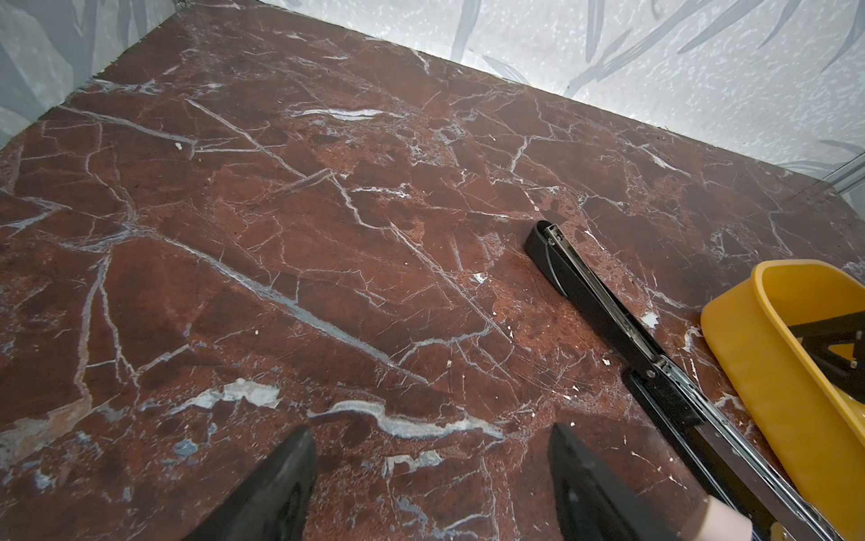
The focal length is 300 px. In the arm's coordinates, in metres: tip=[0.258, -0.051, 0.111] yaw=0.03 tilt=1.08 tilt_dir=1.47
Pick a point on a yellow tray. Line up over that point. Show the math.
Yellow tray: pixel (782, 391)
Going straight down, the gripper lands at: (383, 468)
Error right in the picture: about 0.301 m
Error up in the picture: about 0.046 m
Picture right, in the arm's axes = (cos(yaw), sin(yaw)) = (cos(0.03), sin(0.03)) = (1.000, 0.030)
Picture up, in the arm's axes = (-sin(yaw), cos(yaw)) = (-0.030, 1.000)
Move = error right * picture right + error up * picture up = 0.301 * (1.000, 0.030) + 0.046 * (-0.030, 1.000) = (0.300, 0.055) m
New position = tip + move = (0.258, -0.051) + (0.300, 0.055) = (0.558, 0.004) m
Length of the move = sqrt(0.300^2 + 0.055^2) = 0.305 m
Lined up before the move (within 0.02 m)? 0.305 >= 0.02, so no
